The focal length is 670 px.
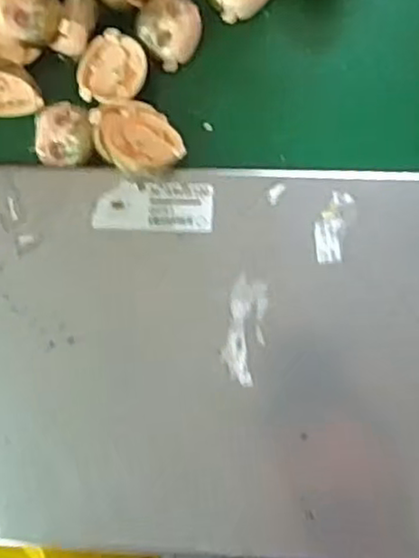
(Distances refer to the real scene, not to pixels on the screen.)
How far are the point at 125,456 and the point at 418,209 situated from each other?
0.785 feet

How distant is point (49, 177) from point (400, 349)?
255 mm

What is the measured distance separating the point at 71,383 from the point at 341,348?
17.2 cm

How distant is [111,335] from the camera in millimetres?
430

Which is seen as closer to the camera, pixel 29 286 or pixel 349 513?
pixel 349 513

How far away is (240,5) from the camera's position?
0.462 meters

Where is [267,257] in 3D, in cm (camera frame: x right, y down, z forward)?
(3.7, -1.4, 42.6)

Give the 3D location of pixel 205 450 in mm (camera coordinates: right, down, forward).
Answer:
(-2, 105, 415)

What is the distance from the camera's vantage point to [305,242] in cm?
42.5

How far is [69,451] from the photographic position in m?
0.424

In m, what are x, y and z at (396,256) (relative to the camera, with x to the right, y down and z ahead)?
(0.118, -0.014, 0.416)

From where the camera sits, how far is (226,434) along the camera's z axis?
0.414m

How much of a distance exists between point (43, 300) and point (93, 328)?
38 mm

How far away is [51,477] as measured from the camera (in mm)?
423

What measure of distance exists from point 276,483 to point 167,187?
0.199 m

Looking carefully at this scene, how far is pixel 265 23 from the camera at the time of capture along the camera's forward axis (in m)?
0.473

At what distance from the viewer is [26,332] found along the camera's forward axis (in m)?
0.436

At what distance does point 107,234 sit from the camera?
0.438m

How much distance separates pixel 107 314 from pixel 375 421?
0.180 metres
